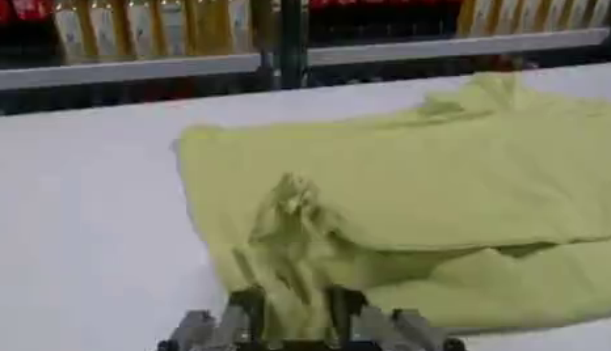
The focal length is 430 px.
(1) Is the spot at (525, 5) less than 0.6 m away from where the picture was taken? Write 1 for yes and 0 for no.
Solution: 0
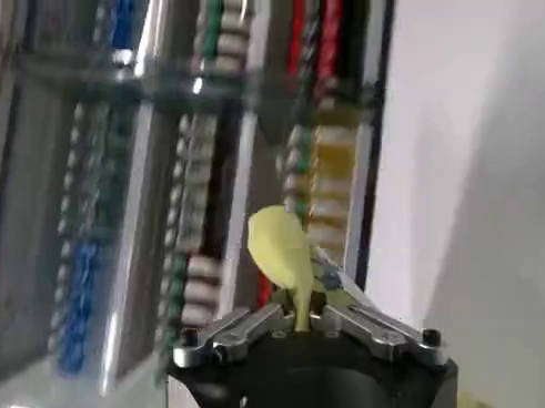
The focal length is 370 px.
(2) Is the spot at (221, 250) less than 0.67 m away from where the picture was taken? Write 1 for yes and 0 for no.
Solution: 0
